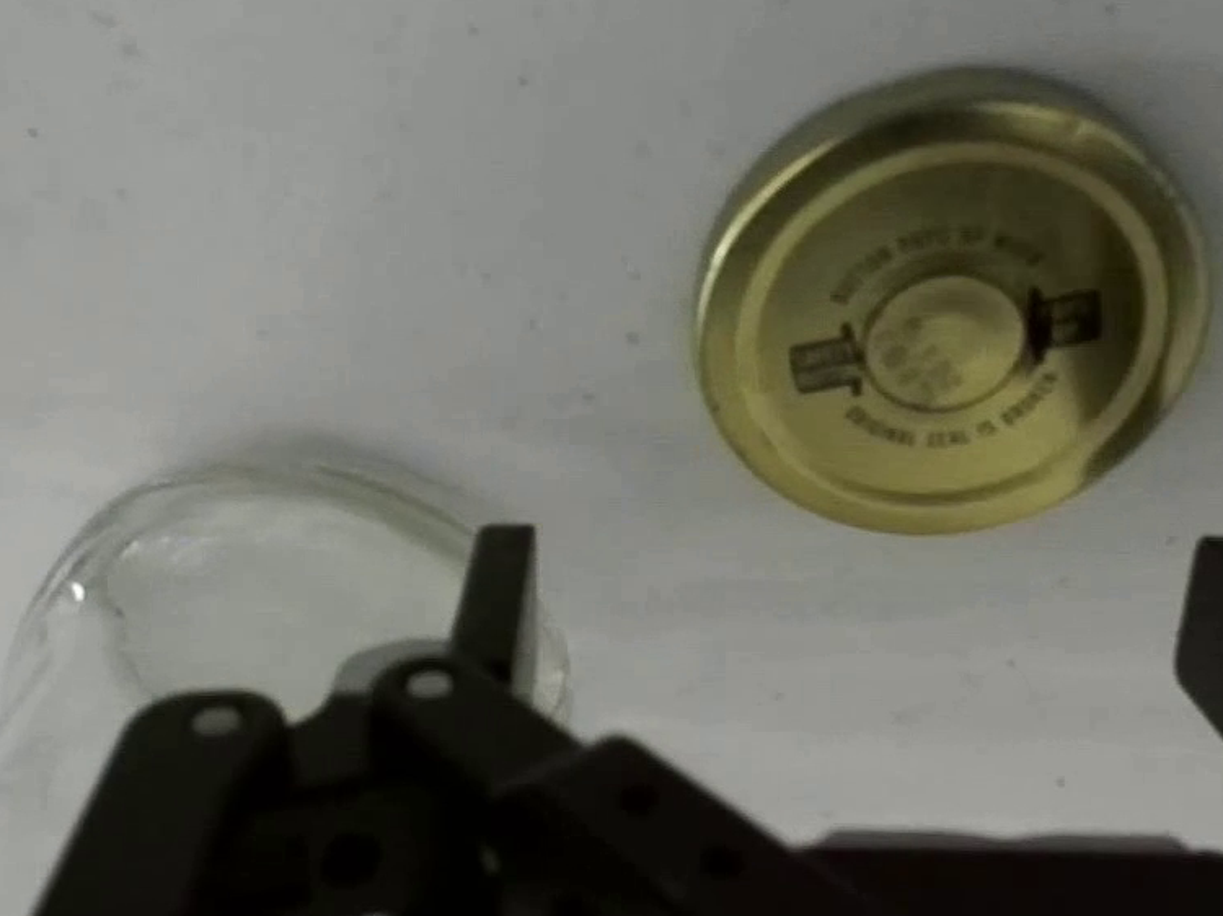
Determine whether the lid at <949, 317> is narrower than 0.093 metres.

yes

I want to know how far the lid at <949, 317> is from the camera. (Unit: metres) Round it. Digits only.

0.16

